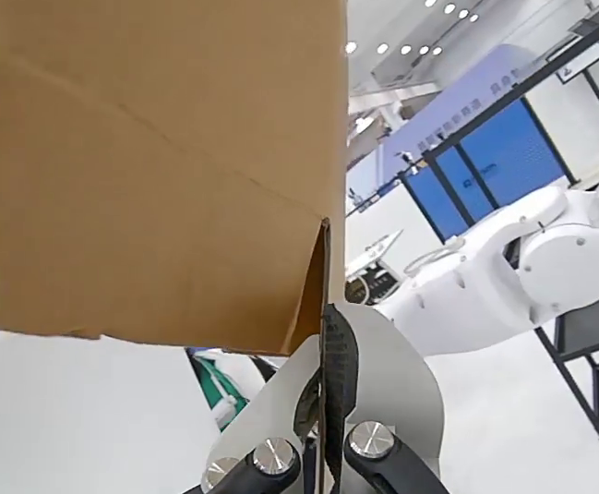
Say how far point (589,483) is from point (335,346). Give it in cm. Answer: 153cm.
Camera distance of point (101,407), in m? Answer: 0.22m.
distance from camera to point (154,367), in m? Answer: 0.26m.
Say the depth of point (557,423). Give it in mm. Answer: 1485mm.
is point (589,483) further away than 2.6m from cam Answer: No.
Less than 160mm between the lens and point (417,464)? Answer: Yes.
